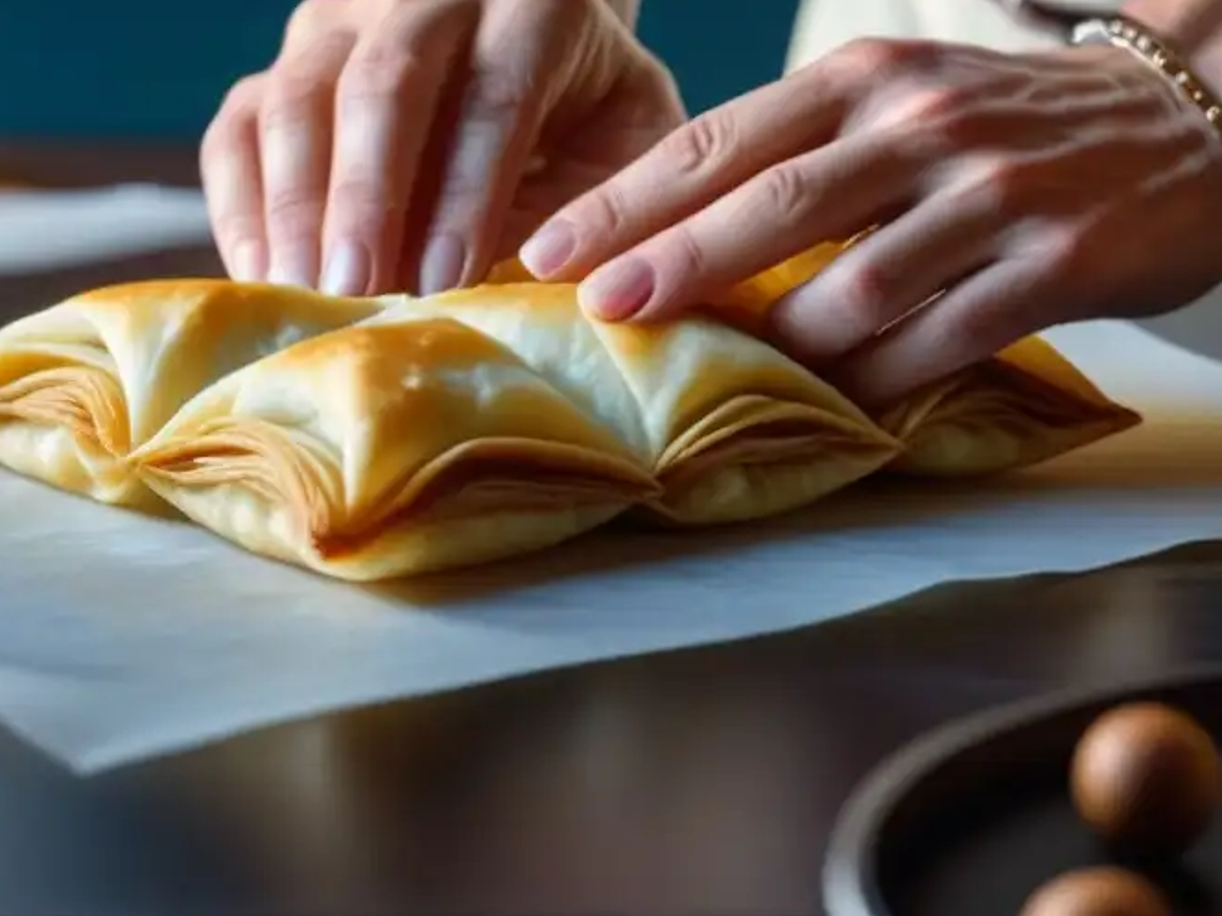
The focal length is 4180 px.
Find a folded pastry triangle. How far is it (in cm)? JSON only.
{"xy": [393, 452], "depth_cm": 89.8}
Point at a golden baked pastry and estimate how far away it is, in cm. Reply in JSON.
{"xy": [463, 415], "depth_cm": 91.6}
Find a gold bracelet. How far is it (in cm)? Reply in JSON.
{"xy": [1191, 91], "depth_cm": 106.9}
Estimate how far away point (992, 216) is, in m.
1.009
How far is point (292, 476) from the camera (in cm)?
89.3
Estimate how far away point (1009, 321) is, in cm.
100.1
